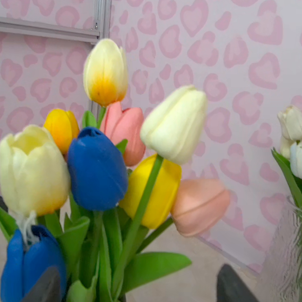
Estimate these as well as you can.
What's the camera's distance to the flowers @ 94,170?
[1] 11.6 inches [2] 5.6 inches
[2]
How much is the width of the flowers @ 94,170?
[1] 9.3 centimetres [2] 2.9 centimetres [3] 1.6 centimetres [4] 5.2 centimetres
[2]
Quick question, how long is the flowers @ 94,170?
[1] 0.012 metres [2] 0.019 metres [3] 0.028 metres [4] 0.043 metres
[4]
